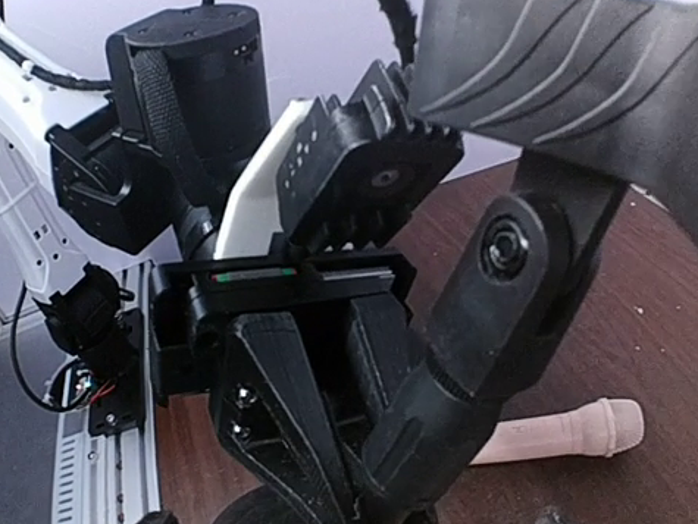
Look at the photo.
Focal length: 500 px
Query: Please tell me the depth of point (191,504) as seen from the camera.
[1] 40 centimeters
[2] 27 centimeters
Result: 1
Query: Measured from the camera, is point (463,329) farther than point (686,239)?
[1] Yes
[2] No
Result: 2
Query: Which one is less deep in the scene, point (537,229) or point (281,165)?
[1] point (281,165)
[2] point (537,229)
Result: 2
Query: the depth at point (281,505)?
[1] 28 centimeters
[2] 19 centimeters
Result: 2
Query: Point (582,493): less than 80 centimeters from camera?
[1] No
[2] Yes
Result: 2
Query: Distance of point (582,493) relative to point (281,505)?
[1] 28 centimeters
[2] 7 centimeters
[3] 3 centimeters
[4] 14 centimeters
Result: 1
